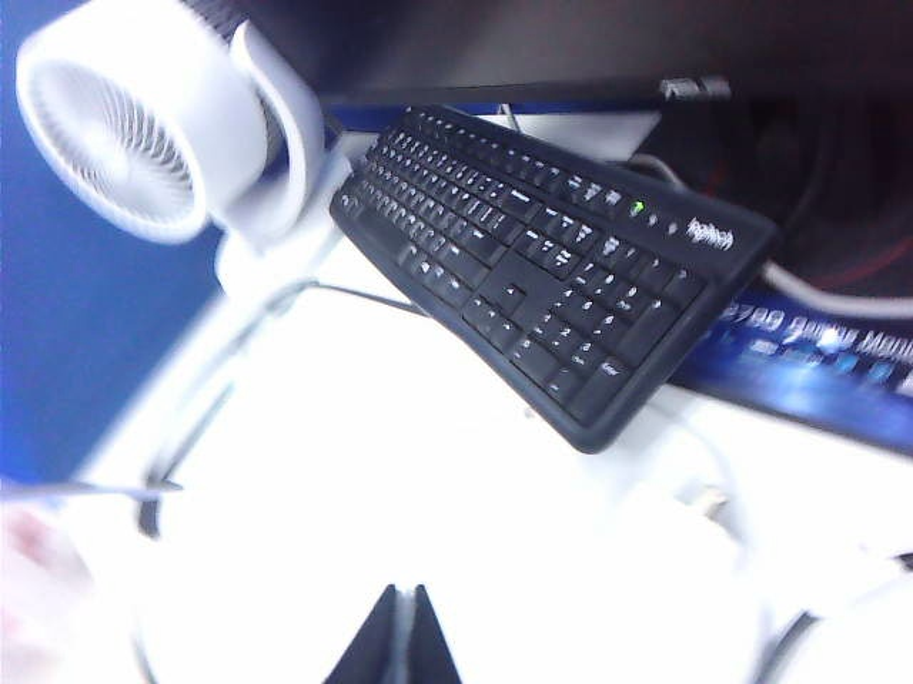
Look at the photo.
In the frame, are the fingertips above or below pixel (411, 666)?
above
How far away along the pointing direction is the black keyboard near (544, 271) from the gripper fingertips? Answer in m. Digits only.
0.306
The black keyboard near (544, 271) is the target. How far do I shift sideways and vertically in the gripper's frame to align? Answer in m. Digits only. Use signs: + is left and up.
[-0.052, -0.093]
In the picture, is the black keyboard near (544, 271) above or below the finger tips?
above
